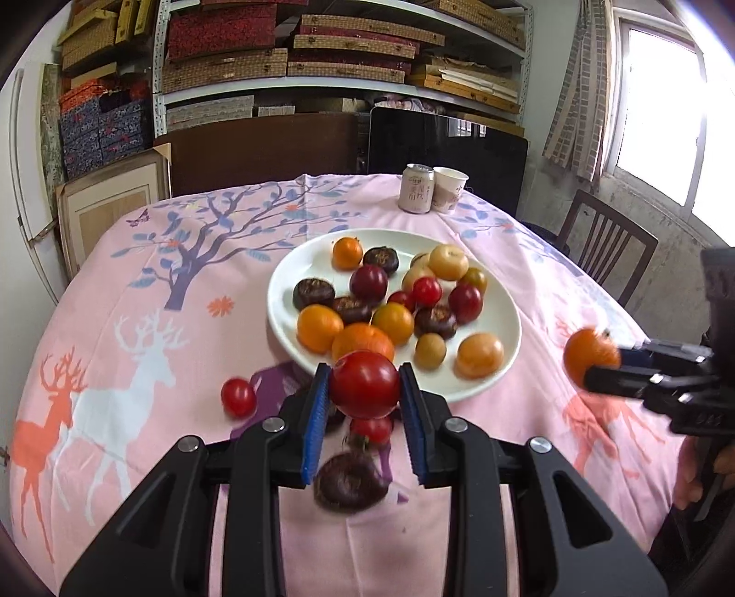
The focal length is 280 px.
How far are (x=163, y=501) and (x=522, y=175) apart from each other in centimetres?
183.5

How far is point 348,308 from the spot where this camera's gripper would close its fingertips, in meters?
0.130

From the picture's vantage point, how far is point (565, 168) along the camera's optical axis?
1.167 m

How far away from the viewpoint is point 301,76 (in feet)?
2.883

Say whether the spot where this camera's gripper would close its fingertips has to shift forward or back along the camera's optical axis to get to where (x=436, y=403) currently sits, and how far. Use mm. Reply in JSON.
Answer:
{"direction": "back", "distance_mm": 38}

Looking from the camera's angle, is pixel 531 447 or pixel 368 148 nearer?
pixel 531 447

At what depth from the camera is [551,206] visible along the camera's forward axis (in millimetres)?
1343

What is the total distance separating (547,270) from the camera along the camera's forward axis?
15.69 inches

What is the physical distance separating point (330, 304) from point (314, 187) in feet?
1.377

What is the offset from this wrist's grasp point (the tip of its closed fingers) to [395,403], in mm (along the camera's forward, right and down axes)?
(-18, 14, 8)

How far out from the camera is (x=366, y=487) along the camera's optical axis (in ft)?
0.479

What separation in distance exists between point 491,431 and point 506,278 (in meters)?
0.248

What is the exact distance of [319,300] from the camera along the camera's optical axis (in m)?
0.266

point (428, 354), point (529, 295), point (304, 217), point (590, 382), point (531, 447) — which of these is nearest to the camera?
point (531, 447)

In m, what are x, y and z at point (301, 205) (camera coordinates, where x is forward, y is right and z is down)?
(0.507, -0.119, -0.185)

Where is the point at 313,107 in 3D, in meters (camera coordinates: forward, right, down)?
(1.067, -0.233, -0.901)

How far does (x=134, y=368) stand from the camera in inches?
7.81

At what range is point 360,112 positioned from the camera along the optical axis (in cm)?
110.1

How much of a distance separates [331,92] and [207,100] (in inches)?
22.51

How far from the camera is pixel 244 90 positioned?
0.884m

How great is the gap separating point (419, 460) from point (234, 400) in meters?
0.160

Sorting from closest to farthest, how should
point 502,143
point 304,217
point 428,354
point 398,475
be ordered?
point 398,475, point 428,354, point 304,217, point 502,143

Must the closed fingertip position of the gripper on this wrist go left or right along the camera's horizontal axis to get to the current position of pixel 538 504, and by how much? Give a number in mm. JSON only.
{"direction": "right", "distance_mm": 43}

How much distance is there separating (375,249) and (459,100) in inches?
53.28

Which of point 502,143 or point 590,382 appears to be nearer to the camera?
point 590,382

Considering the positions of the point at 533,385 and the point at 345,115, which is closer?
the point at 533,385

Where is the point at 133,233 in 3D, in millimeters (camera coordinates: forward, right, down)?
(400, -444, -133)
